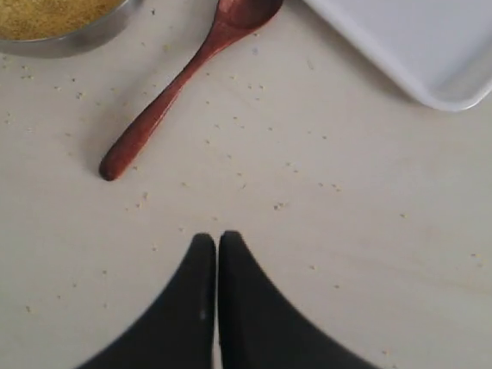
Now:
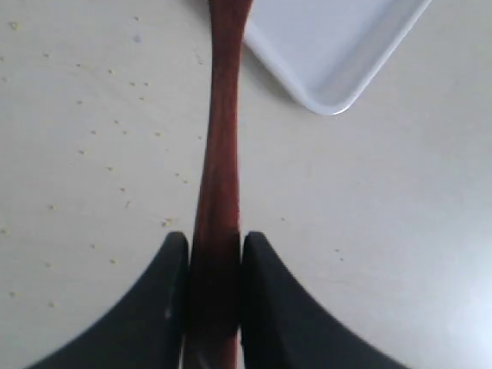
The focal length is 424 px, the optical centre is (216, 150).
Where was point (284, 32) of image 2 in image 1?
[400, 34]
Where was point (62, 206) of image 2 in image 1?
[191, 183]
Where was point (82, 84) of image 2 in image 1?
[210, 88]
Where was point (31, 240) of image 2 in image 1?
[167, 208]
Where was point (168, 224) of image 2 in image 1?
[280, 208]
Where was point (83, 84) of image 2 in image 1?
[211, 88]
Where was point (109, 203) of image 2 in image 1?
[228, 185]
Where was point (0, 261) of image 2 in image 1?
[145, 221]
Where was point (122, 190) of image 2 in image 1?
[239, 174]
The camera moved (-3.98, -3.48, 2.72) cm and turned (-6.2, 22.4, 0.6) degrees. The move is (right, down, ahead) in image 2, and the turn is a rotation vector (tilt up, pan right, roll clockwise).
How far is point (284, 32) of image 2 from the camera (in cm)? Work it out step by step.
In image 1: (400, 34)
Lens distortion: small
With the camera's turn undone = (400, 34) rotated by (6.2, -22.4, -0.6) degrees = (225, -6)
Parallax in x = 225 - 284 = -59 px
Pixels from centre = 225 - 216 = 9 px
Depth = (focal length * move right - pixels from centre * move ahead) / parallax = (424 * (-3.98) - 9 * 2.72) / (-59) = (-1687.52 - 24.48) / (-59) = -1712 / (-59) = 29.0 cm
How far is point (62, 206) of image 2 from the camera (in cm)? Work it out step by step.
In image 1: (191, 183)
Lens distortion: small
With the camera's turn undone = (191, 183) rotated by (6.2, -22.4, -0.6) degrees = (12, 139)
Parallax in y = 139 - 206 = -67 px
Pixels from centre = 139 - 150 = -11 px
Depth = (focal length * move down - pixels from centre * move ahead) / parallax = (424 * (-3.48) - (-11) * 2.72) / (-67) = (-1475.52 - (-29.92)) / (-67) = -1445.6 / (-67) = 21.6 cm
